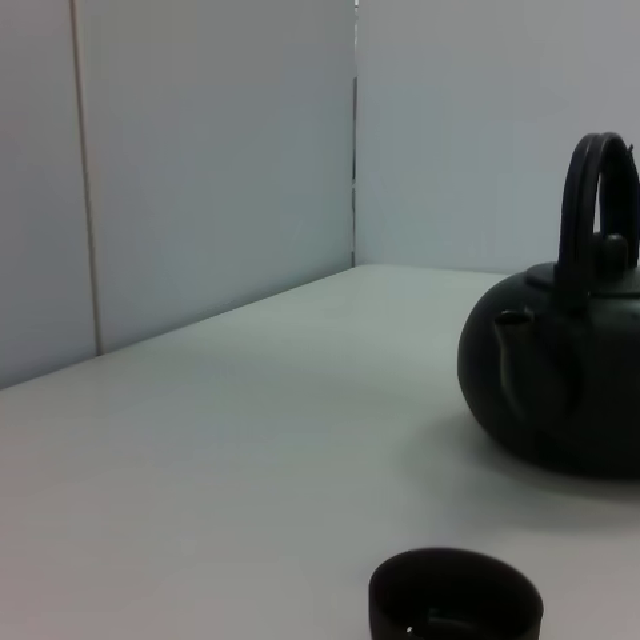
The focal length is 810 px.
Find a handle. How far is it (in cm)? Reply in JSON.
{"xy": [600, 160], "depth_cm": 36.8}
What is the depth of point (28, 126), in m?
0.522
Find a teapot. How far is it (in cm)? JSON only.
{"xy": [583, 354], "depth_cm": 35.3}
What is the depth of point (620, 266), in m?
0.391
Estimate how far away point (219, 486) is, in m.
0.385
